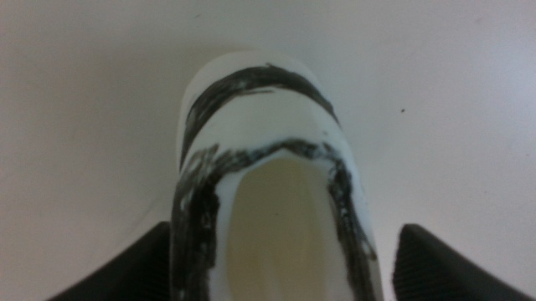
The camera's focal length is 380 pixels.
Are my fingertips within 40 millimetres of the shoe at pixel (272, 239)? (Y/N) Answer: Y.
